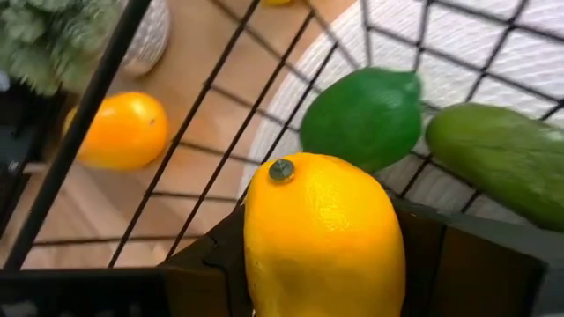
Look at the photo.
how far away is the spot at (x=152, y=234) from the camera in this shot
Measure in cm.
23.7
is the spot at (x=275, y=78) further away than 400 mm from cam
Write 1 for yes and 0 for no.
0
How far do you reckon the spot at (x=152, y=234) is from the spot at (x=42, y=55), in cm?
14.9
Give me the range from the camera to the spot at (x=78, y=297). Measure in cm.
3.5
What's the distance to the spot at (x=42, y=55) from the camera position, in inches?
7.2
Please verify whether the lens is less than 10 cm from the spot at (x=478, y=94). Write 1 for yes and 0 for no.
0
